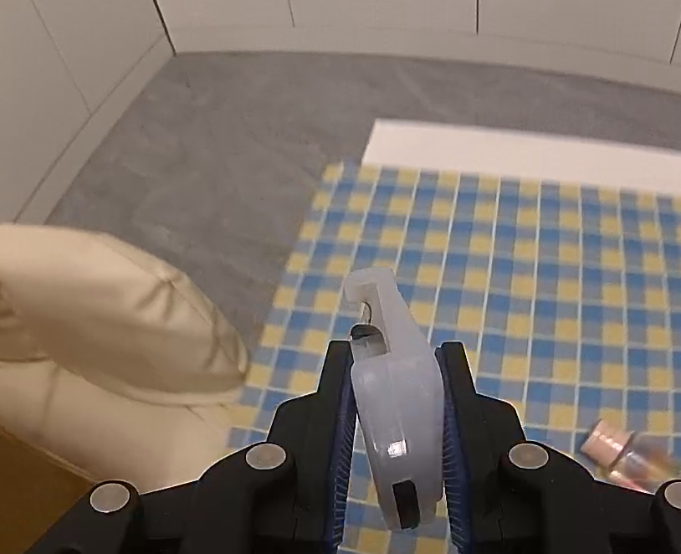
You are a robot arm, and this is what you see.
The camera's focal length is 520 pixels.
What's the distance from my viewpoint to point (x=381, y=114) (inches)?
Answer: 43.2in
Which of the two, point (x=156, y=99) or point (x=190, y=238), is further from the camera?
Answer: point (x=156, y=99)
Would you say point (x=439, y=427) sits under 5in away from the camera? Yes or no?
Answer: yes
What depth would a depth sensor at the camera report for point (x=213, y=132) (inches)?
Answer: 45.9in
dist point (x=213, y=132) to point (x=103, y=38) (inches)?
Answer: 16.4in
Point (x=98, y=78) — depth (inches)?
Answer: 45.7in
